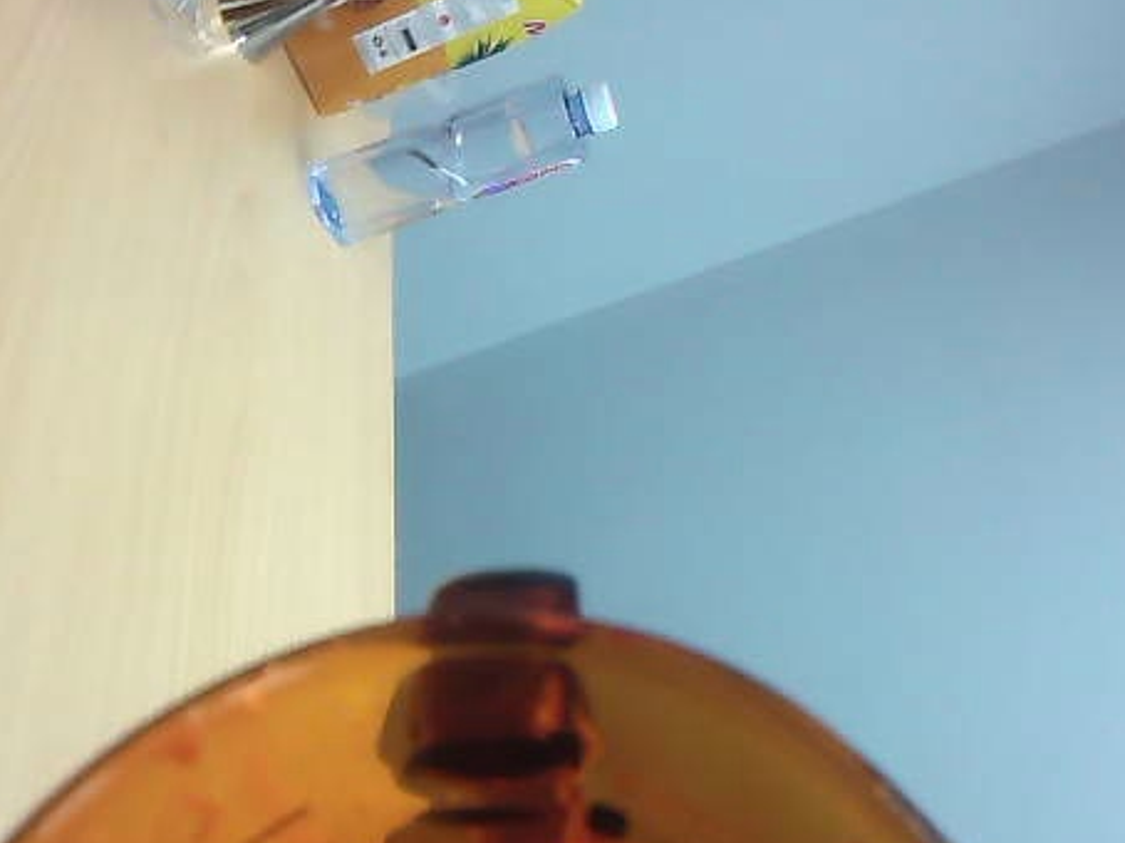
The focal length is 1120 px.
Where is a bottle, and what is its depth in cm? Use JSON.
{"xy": [529, 135], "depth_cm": 80.8}
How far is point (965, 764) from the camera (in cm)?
176.1
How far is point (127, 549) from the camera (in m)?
0.508
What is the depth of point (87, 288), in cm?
54.0
